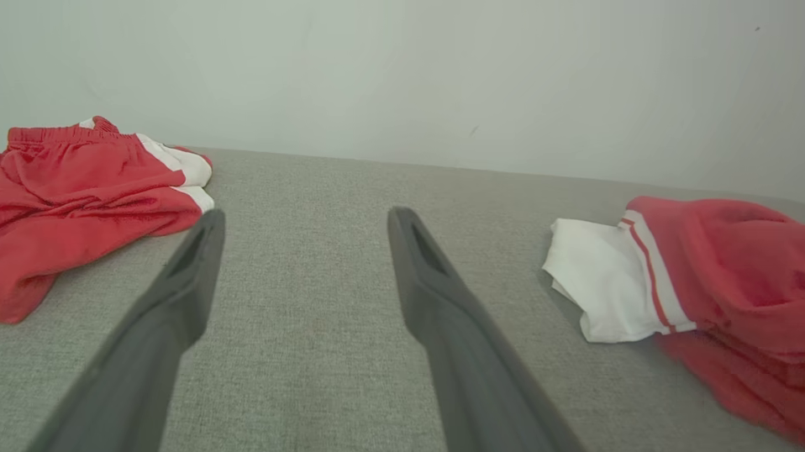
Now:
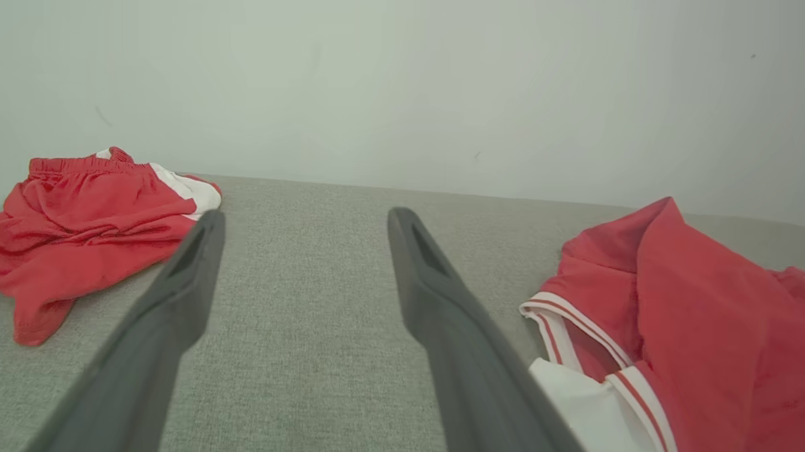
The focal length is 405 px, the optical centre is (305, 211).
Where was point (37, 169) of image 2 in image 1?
[16, 139]
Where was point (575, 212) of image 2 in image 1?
[576, 187]
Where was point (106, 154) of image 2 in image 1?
[89, 123]
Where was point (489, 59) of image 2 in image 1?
[491, 27]
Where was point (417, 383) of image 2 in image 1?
[417, 360]
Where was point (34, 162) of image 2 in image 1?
[12, 132]
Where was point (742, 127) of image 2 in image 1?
[744, 102]
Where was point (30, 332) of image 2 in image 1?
[8, 309]
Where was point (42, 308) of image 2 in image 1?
[20, 284]
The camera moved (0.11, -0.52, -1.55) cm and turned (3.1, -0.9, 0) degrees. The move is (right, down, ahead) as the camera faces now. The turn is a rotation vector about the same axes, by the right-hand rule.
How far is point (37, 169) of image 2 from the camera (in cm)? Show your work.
Same point in image 1: (16, 139)
Lens distortion: too large to triangulate
Estimated depth ≈ 37.1 cm
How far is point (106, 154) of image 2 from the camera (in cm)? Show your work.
Same point in image 1: (89, 123)
Lens distortion: small
Without the rotation = (89, 123) rotated by (-3.1, 0.9, 0) degrees = (99, 146)
Disparity in y = 146 - 154 = -8 px, too small to triangulate
Estimated depth ≈ 40.9 cm
